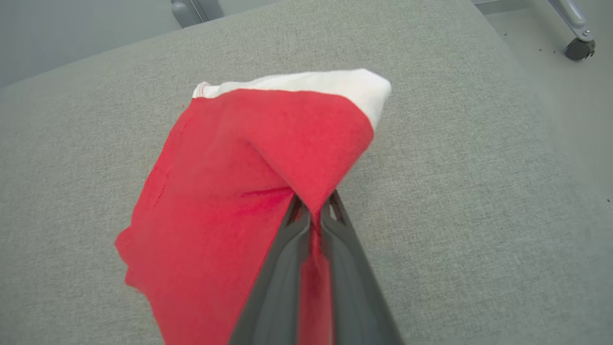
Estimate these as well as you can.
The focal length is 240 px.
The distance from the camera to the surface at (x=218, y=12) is 51.6 centimeters.
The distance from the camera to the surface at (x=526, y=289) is 15.2 centimeters.
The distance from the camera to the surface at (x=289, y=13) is 26.1 centimeters.
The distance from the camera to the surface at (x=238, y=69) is 23.7 centimeters.
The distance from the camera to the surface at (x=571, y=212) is 16.7 centimeters.
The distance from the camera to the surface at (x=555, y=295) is 14.8 centimeters.
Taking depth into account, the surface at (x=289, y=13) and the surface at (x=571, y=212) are 31.5 centimeters apart.
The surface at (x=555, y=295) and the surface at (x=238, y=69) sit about 31.2 centimeters from each other.
